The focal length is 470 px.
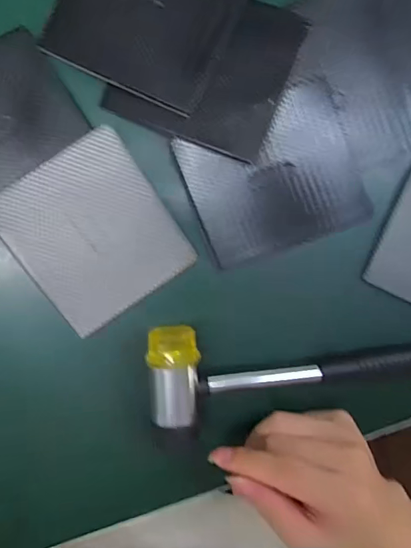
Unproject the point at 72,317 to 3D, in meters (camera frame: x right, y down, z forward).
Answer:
(-0.091, 0.029, 0.324)

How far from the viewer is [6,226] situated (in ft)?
0.996

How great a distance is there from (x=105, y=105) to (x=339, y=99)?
156 mm

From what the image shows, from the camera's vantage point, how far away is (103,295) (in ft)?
1.066

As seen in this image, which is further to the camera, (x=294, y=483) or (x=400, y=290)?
(x=400, y=290)

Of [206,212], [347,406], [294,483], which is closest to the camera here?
[294,483]

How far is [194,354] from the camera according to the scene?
31.8cm

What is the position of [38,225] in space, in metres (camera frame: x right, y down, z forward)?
(-0.110, -0.032, 0.309)

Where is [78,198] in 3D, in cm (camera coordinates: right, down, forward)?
(-8.4, -5.0, 31.1)

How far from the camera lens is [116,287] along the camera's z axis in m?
0.325

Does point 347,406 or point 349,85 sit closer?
point 349,85

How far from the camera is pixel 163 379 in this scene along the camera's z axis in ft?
1.026

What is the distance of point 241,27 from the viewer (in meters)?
0.294

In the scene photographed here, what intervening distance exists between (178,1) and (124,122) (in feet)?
0.277

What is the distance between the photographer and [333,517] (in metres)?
0.291

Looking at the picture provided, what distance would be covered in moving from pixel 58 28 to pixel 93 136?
7.5 centimetres

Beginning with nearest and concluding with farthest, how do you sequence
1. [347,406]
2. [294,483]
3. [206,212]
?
[294,483], [206,212], [347,406]

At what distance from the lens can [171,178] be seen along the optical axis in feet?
1.063

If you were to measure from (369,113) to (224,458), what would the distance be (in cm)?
24.4

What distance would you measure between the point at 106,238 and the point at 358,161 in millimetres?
181

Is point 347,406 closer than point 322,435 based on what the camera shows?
No

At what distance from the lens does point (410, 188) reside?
0.345 m

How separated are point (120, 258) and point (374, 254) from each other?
0.184 meters
